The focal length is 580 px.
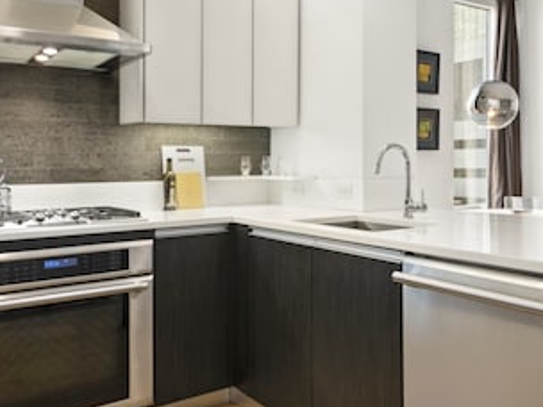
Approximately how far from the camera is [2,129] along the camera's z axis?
2844 millimetres

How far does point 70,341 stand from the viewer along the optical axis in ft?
7.92

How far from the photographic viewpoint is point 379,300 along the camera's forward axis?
2020 millimetres

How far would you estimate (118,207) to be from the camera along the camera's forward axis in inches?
122

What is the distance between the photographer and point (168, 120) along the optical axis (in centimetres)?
301

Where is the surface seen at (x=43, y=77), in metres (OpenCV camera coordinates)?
(-1.18, -0.65, 2.95)

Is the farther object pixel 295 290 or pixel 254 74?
pixel 254 74

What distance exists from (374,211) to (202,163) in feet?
3.43

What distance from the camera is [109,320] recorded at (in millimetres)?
2506

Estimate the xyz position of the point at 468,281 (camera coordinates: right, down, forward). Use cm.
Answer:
(56, 22, 167)

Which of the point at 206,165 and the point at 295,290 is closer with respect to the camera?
the point at 295,290

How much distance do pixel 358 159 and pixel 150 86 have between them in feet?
3.75

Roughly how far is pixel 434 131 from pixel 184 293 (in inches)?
72.7

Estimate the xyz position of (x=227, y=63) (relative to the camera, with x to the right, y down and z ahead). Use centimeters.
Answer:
(-24, -78, 317)

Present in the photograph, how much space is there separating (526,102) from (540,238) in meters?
4.01

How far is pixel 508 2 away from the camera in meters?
5.21

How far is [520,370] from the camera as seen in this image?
1.56m

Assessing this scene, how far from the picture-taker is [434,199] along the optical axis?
11.7 ft

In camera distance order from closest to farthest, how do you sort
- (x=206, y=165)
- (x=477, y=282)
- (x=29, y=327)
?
(x=477, y=282) < (x=29, y=327) < (x=206, y=165)

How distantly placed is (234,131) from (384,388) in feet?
6.64

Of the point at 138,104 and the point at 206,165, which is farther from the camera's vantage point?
the point at 206,165

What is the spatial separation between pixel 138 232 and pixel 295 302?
29.5 inches

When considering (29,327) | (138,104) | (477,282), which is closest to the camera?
(477,282)
